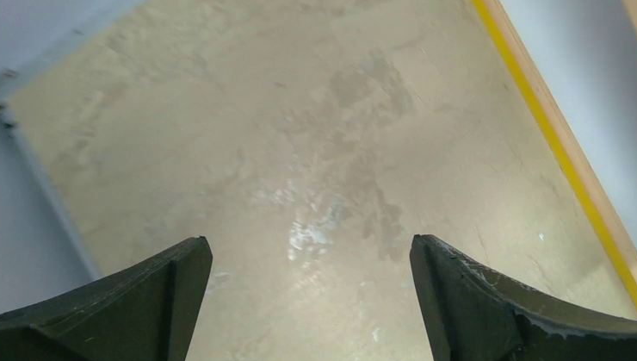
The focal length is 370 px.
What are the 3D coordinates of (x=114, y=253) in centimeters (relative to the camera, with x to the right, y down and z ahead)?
(-22.4, 8.1, 41.1)

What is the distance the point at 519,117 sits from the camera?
1.222 feet

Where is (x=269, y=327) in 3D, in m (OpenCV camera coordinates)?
(-0.050, 0.152, 0.381)

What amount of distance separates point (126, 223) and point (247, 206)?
0.14m

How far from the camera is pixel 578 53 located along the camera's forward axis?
0.37 metres

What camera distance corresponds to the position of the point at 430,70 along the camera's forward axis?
1.277 feet

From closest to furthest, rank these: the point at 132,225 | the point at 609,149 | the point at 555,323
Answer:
the point at 555,323, the point at 609,149, the point at 132,225

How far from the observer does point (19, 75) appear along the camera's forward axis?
1.483 feet

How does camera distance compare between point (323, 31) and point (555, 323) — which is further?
point (323, 31)

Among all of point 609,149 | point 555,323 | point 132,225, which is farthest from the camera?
point 132,225

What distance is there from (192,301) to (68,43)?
45.7 centimetres

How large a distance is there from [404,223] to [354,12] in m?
0.24

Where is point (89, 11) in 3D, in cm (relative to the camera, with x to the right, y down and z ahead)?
(-27.3, -20.1, 44.7)

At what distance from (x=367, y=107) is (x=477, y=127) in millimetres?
116

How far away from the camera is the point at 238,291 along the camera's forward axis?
38.9cm

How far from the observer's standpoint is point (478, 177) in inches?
14.62

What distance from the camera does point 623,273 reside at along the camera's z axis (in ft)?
1.11

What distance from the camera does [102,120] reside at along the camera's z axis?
43.1 cm

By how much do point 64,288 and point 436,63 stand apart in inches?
18.39

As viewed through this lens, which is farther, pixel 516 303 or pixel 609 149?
pixel 609 149

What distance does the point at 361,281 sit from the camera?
37.5 centimetres

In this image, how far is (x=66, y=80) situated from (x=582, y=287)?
604 millimetres

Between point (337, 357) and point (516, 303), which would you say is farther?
point (337, 357)
